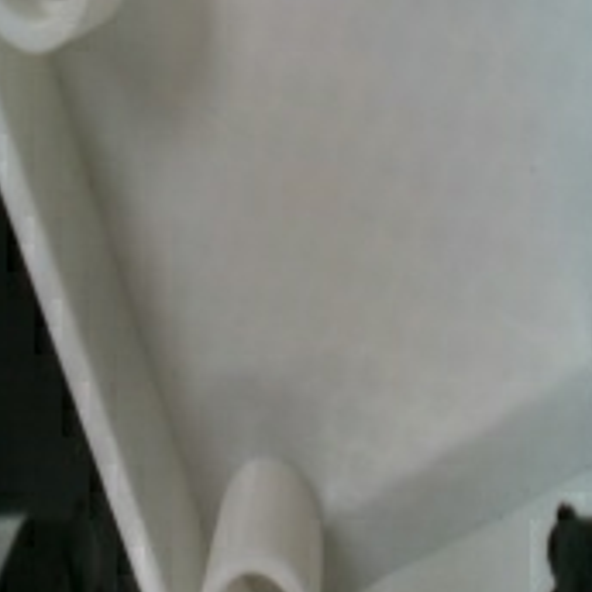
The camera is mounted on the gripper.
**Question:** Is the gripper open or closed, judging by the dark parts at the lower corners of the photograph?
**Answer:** The gripper appears to be open.

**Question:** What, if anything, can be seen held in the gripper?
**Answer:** Nothing can be seen held in the gripper.

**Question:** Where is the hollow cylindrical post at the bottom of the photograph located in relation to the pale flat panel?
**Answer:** On the panel, near its corner.

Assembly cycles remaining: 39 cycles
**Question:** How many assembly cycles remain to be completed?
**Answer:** There are 39 cycles remaining.

**Question:** What's the depth to the round corner post at (x=256, y=562)? Answer in a sentence.
**Answer:** The range from the camera to the round corner post at (x=256, y=562) is 0.142 meters.

